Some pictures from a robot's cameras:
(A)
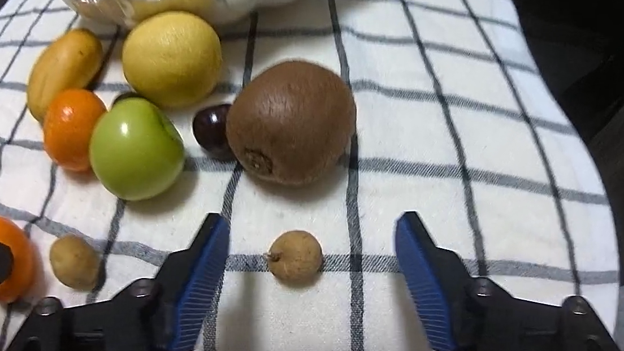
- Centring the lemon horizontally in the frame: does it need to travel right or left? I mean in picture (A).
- Right.
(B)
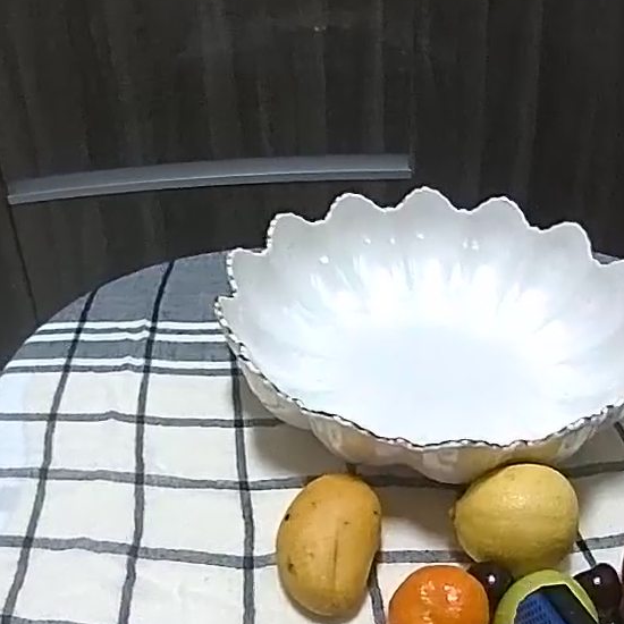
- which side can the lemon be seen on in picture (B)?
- Right.
